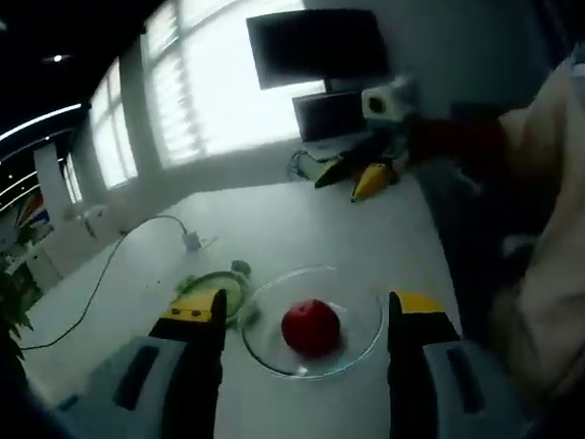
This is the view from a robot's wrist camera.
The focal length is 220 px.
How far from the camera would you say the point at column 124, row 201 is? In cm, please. 249.1 cm
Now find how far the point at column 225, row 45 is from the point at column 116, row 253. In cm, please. 151.4 cm
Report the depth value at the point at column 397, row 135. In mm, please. 252 mm
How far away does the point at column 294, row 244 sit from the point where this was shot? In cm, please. 48.4 cm
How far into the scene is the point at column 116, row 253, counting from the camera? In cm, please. 64.6 cm
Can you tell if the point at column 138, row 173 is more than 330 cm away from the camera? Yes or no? no
